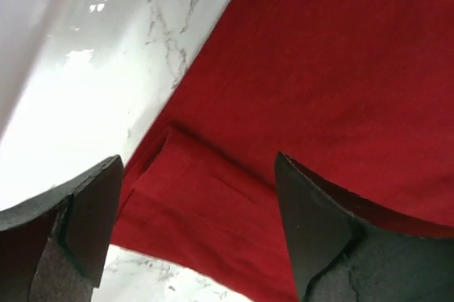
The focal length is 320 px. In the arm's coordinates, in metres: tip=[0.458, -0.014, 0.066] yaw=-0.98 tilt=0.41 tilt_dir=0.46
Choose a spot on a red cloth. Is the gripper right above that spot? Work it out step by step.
Red cloth: pixel (323, 65)
Spot straight below the gripper: (193, 116)
Offset right in the image ≈ 0.075 m
Offset up in the image ≈ 0.031 m
Image right, in the arm's axes = (cos(yaw), sin(yaw)) = (cos(-0.98), sin(-0.98)) = (0.557, -0.830)
Image up, in the arm's axes = (-sin(yaw), cos(yaw)) = (0.830, 0.557)
Move = offset right · image right + offset up · image up = 0.075 · (0.557, -0.830) + 0.031 · (0.830, 0.557) = (0.068, -0.045) m
Target = tip + move = (0.458, -0.014) + (0.068, -0.045) = (0.526, -0.059) m
Distance to move = √(0.068² + (-0.045)²) = 0.082 m
Lined up (within 0.02 m)? 0.082 ≥ 0.02, so no
